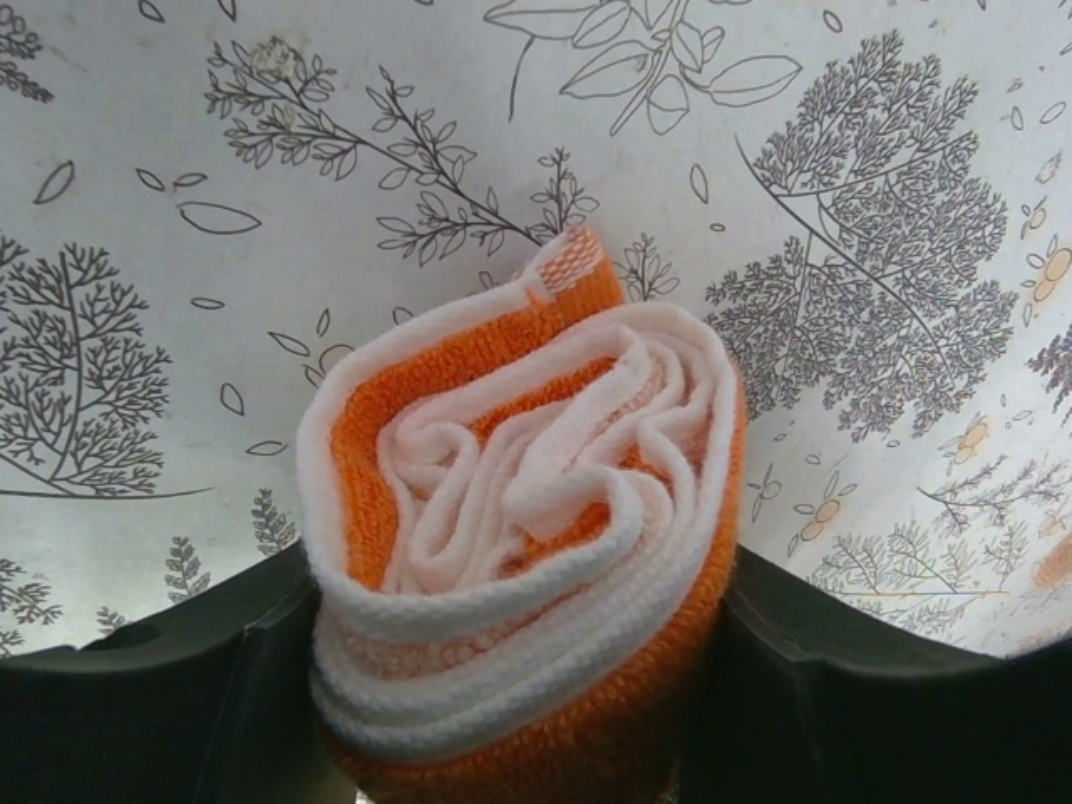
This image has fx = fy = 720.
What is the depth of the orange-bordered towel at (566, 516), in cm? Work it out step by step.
Physical size ≈ 6.0 cm
Opposite edges: (304, 516), (734, 516)
Apparent size = 734 - 304 = 430 px
Distance = focal length × physical size / apparent size = 720 × 6.0 / 430 = 10.0 cm
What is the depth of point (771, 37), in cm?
13.0
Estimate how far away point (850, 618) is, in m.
0.082
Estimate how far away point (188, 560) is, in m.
0.138
